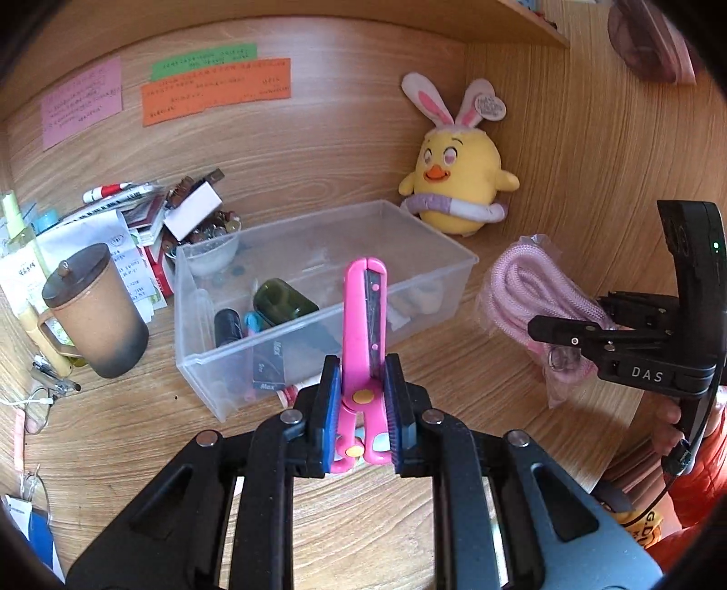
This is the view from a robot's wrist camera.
What's the 3D distance point column 462, row 140 to point column 603, row 283 in centimeters? Approx. 29.0 cm
What's the 3D distance point column 357, row 200 to point column 585, row 178 in centimeters? Approx. 36.3 cm
What's the 3D distance point column 209, row 166 to point column 346, row 188 in centimeters? Approx. 21.8 cm
How far away does point column 603, row 283 sit from the point where this was shot in centimeters? Approx. 28.8 cm
What's the distance to point column 209, row 166 from the camera position in centimeters? Approx. 30.7 cm
In this picture, how far from the camera is point column 357, row 200 in centimeters? Approx. 45.1 cm
